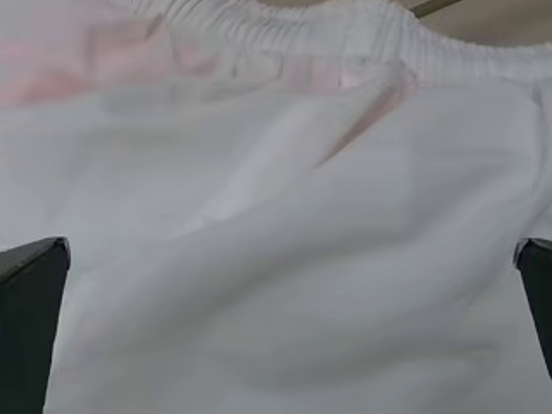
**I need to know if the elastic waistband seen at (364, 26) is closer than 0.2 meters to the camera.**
no

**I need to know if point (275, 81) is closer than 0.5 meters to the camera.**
yes

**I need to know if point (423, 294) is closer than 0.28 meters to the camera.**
yes

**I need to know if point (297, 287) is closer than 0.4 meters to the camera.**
yes

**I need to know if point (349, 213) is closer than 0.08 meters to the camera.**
no

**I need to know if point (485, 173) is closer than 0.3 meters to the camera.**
yes

